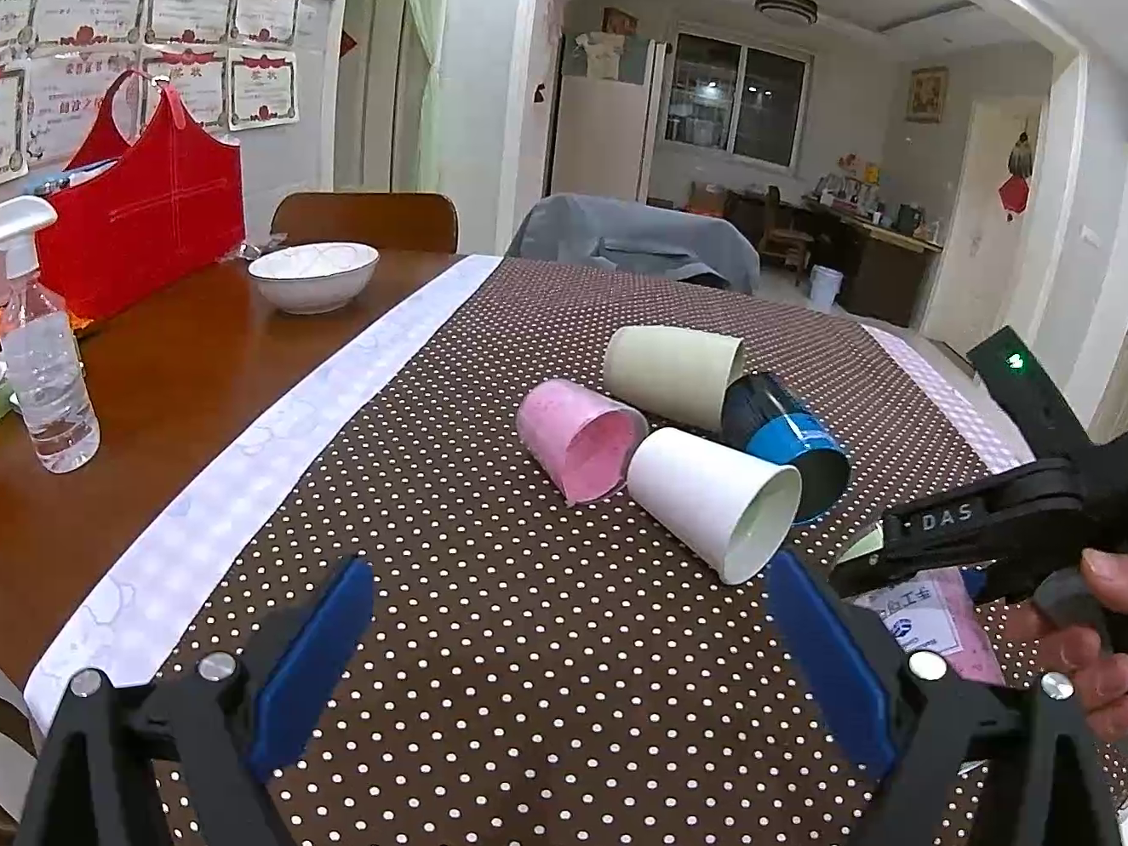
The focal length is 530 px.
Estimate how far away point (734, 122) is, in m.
4.264
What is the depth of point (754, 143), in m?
4.324
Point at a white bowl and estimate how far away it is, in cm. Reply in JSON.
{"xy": [306, 279], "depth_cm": 51.7}
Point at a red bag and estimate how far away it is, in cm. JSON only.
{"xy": [164, 210], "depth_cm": 58.0}
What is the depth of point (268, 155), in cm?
106.1
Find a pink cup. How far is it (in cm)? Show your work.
Location: (586, 437)
Edge pixels: (552, 479), (597, 392)
Apparent size = sqrt((597 - 552)^2 + (479 - 392)^2) = 98 px
True size: about 6.1 cm
Distance from the camera = focal length * true size / apparent size = 530 * 6.1 / 98 = 33.0 cm
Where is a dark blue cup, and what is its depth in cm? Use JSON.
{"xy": [765, 421], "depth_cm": 33.9}
